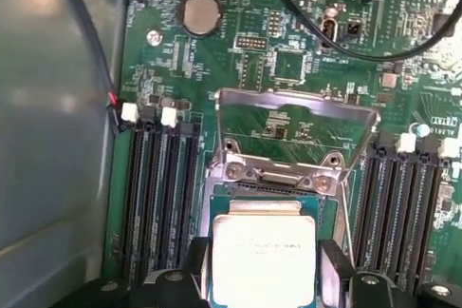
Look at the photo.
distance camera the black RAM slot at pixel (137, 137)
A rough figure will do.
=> 20cm
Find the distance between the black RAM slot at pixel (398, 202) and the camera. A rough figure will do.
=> 19cm
